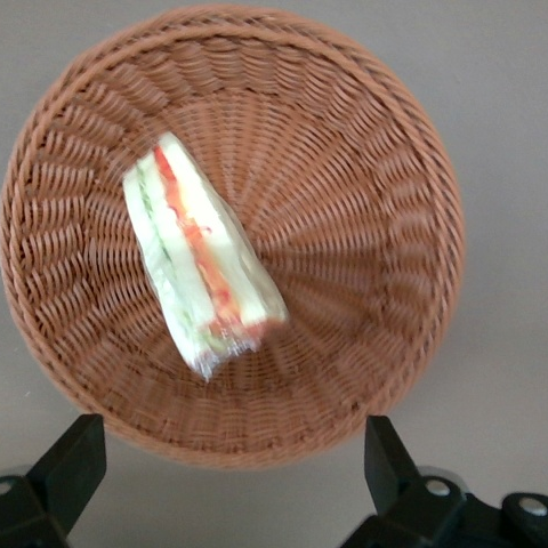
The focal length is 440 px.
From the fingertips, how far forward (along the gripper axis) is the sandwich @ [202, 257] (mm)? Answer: 77 mm.
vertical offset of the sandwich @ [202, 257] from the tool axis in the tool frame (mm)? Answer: 52 mm up.
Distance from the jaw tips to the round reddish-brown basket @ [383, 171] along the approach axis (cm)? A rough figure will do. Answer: 15 cm.
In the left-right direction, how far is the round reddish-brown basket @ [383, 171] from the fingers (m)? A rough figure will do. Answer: 0.09 m to the right.
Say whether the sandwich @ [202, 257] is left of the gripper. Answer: Yes.
